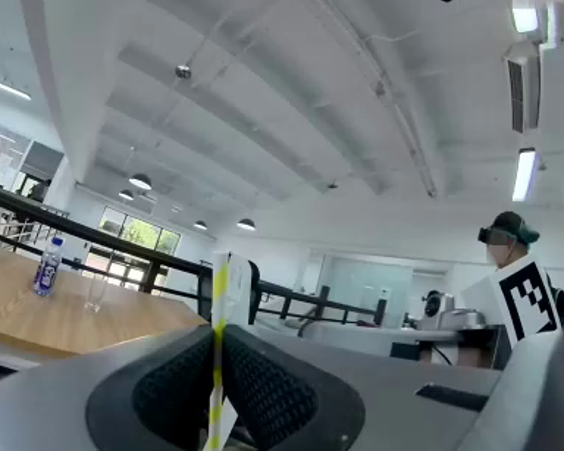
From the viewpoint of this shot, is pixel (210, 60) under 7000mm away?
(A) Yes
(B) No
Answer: (A)
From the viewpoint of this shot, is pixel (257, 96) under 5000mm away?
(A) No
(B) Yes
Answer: (B)
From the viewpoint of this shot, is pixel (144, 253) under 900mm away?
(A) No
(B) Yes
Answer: (A)
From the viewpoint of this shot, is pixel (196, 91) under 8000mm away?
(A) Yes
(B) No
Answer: (A)
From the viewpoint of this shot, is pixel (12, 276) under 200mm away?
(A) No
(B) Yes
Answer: (A)
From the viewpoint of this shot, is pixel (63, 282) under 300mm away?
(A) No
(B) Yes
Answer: (A)
